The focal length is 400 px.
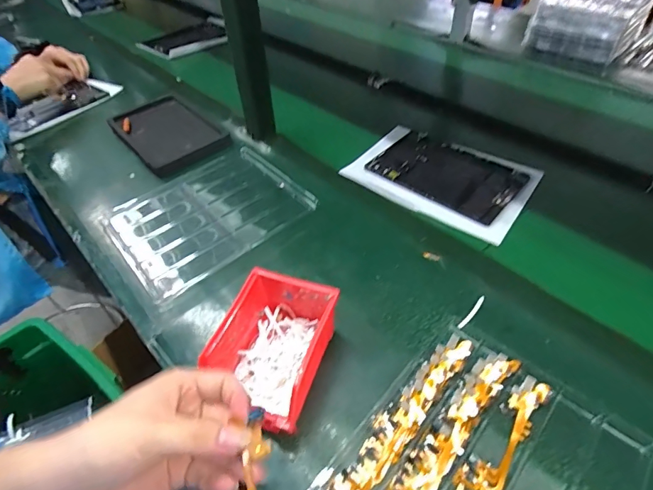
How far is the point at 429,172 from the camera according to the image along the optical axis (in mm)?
693

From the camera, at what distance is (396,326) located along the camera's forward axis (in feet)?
1.594

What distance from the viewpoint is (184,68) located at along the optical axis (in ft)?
3.861

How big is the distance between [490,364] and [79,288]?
1.051m

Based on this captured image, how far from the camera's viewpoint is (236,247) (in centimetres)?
59.3

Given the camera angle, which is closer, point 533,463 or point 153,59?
point 533,463

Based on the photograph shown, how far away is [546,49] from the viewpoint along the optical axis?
1076mm

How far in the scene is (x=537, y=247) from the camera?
547 mm

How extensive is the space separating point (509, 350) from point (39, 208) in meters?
1.105

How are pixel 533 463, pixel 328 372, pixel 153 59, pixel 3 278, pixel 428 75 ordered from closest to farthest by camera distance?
pixel 533 463 → pixel 328 372 → pixel 3 278 → pixel 153 59 → pixel 428 75

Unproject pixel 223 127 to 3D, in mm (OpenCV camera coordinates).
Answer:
(-215, -249, 840)

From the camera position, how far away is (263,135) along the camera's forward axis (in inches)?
31.23

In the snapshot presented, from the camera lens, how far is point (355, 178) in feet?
2.246

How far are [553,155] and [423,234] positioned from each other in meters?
0.351

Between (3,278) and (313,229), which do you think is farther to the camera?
(3,278)

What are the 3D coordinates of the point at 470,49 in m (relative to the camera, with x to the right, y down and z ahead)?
(0.421, -0.571, 1.143)

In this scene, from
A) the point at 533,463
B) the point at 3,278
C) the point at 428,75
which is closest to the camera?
the point at 533,463

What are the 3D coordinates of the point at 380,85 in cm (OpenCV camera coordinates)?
(12.8, -38.0, 93.7)

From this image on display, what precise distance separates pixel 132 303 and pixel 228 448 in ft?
1.109

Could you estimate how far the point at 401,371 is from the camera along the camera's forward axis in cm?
44.3

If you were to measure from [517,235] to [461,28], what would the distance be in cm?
81.6

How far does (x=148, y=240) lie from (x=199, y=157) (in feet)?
0.674

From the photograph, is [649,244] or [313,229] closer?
[313,229]
